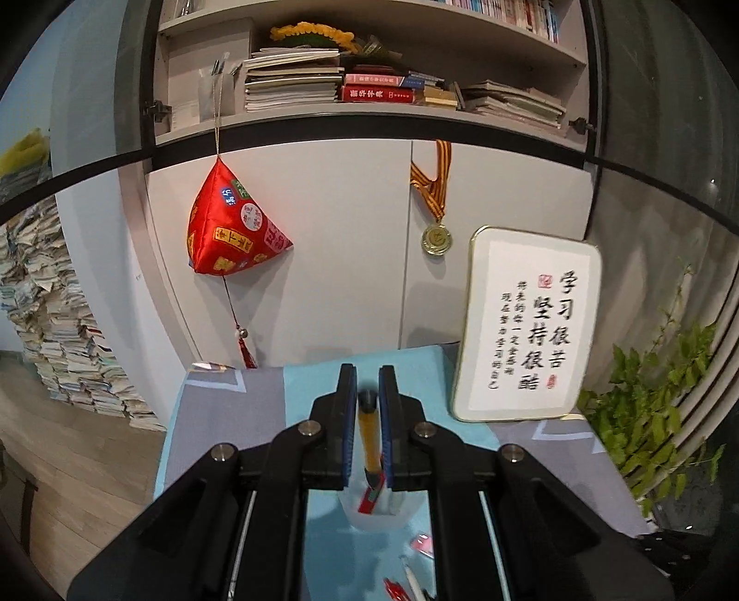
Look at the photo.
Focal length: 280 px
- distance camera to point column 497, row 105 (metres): 0.530
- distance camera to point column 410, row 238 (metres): 0.558
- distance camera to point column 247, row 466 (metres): 0.064
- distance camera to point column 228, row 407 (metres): 0.335
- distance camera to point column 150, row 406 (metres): 0.620
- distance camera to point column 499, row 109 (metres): 0.535
